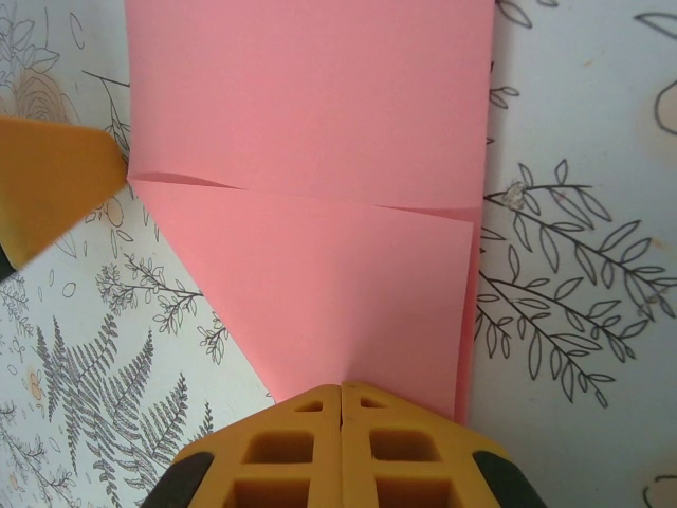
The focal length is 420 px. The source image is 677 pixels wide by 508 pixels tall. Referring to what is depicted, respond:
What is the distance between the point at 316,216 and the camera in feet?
0.291

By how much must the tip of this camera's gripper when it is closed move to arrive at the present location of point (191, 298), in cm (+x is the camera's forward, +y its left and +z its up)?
(2.5, 4.3, 2.1)

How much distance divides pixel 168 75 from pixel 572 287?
103 mm

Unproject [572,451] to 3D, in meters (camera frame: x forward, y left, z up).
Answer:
(0.071, -0.040, -0.034)

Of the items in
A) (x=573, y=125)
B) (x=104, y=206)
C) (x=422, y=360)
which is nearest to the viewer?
(x=573, y=125)

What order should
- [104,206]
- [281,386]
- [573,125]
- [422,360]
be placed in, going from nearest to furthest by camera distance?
[573,125]
[422,360]
[281,386]
[104,206]

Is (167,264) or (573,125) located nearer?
(573,125)

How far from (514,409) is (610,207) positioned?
0.126 ft

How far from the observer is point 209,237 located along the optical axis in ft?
0.355

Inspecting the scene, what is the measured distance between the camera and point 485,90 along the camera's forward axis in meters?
0.067

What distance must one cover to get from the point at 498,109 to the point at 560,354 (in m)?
0.041

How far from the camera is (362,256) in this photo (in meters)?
0.085

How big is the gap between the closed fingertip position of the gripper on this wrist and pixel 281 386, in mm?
19

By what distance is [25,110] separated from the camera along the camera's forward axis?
151 mm

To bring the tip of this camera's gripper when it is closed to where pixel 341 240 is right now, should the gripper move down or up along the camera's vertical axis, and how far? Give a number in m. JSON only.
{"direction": "up", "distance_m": 0.037}

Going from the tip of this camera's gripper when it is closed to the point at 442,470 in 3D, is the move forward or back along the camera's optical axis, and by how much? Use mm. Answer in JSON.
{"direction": "back", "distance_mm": 34}

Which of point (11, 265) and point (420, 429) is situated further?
point (11, 265)

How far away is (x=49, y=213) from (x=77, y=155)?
0.057 feet

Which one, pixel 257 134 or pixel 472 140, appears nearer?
pixel 472 140

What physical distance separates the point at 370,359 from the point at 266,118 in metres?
0.057

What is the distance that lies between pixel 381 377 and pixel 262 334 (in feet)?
0.109

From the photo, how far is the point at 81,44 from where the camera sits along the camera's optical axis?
0.125m

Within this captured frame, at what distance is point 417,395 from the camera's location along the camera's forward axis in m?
0.084

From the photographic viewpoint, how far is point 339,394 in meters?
0.085

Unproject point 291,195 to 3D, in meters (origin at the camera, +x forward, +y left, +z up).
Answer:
(0.091, 0.011, 0.013)

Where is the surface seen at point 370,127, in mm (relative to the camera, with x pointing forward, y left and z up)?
(78, -6, 24)

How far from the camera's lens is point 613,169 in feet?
0.197
